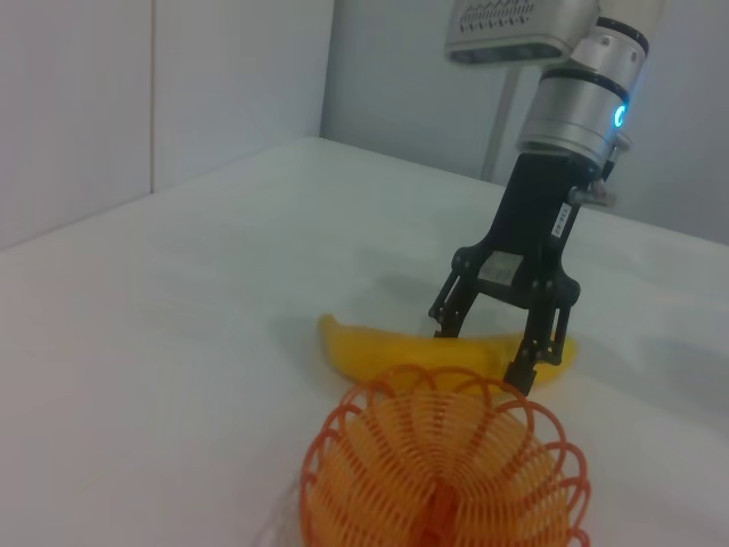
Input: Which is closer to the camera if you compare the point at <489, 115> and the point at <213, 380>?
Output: The point at <213, 380>.
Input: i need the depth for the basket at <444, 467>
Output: 14.3 in.
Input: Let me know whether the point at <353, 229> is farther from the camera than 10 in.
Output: Yes.
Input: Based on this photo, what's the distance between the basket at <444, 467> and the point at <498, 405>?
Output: 1.9 in.
